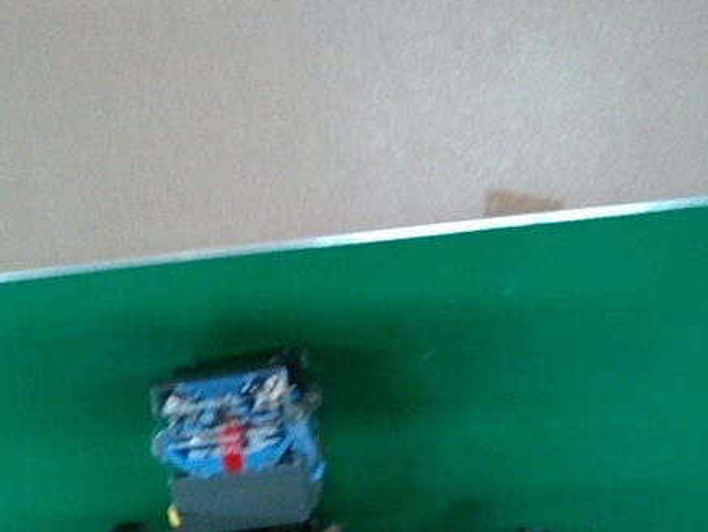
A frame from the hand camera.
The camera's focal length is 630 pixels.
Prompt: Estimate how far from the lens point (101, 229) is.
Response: Approximately 0.247 metres.

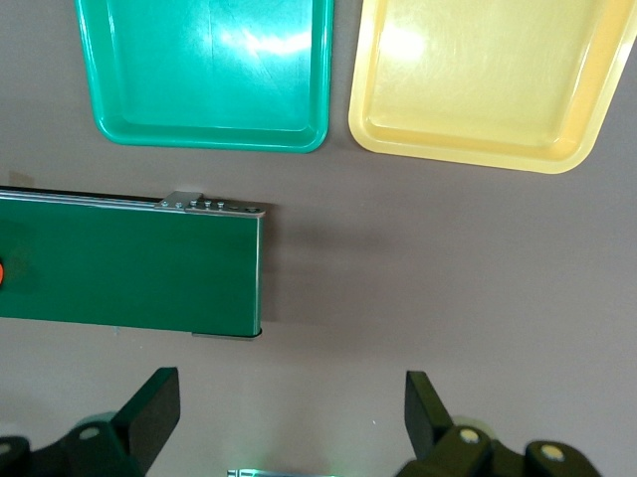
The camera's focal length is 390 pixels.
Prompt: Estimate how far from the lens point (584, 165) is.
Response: Approximately 0.439 metres.

